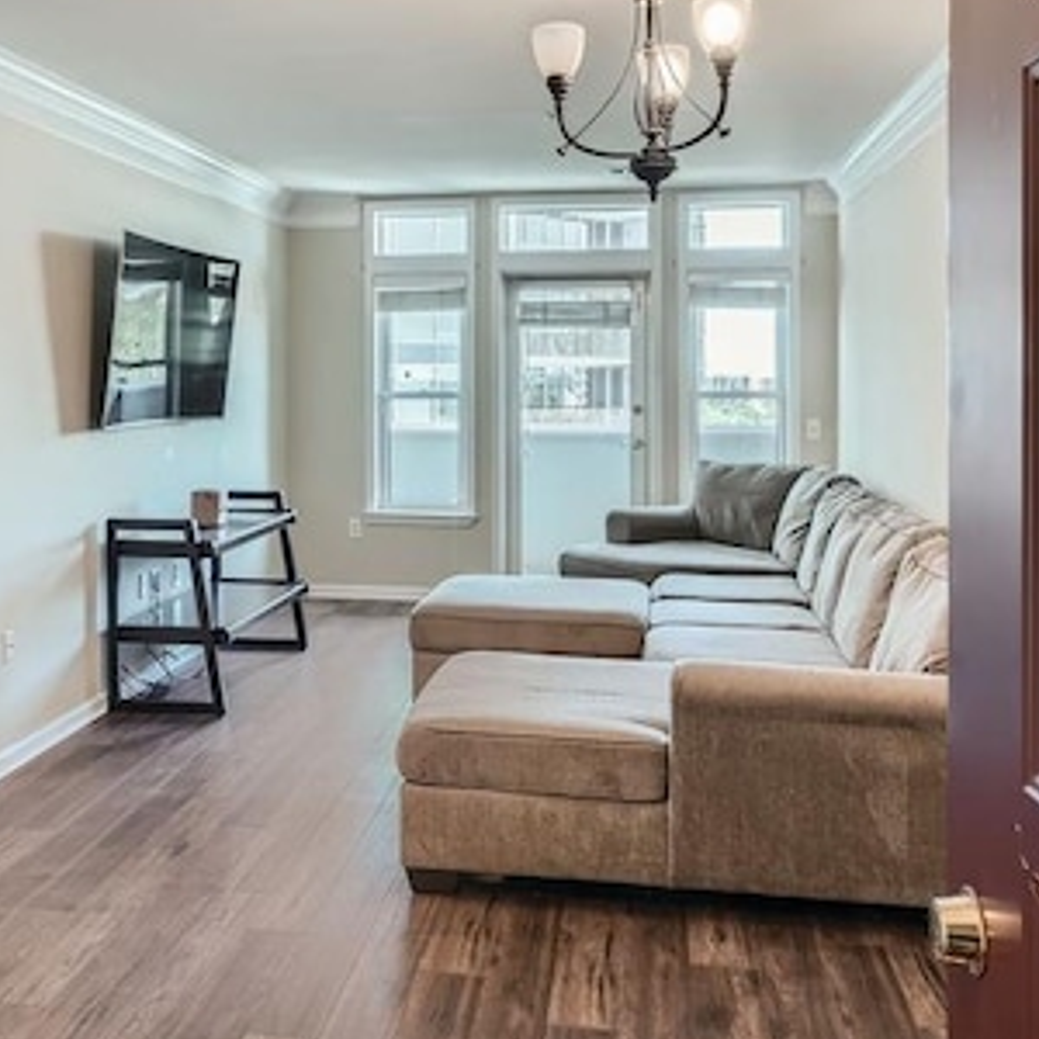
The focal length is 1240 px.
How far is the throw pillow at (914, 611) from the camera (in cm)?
330.7
